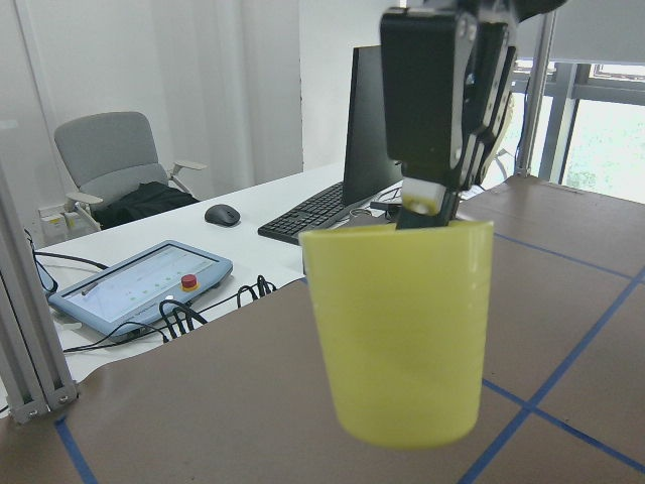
Q1. What's the range from the camera to the spot at (142, 177)?
A1. 2.151 m

Q2. Guess how far the spot at (608, 455) is from the lens.
A2. 0.475 m

Q3. In this picture, how far from the camera is the spot at (413, 18)?
A3. 0.209 m

Q4. So how far away from us is the spot at (481, 61) in this picture?
A4. 0.235 m

Q5. Is the gap between the camera and the spot at (96, 152) smaller than 0.8 m? Reply YES or NO.
A5. NO

